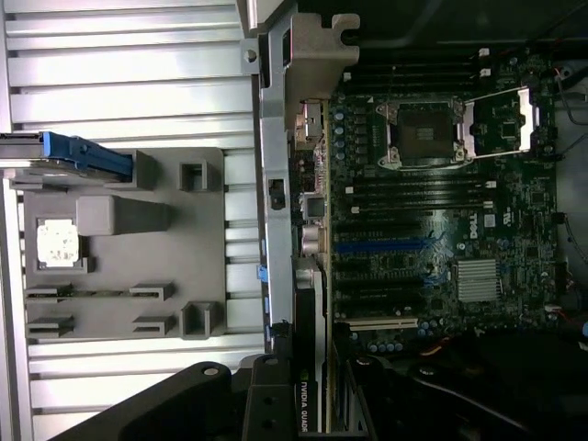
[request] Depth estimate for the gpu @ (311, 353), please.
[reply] 14.0 cm
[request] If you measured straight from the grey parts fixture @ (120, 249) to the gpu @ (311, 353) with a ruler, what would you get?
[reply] 32.5 cm
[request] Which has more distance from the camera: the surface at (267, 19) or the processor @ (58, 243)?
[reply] The processor @ (58, 243)
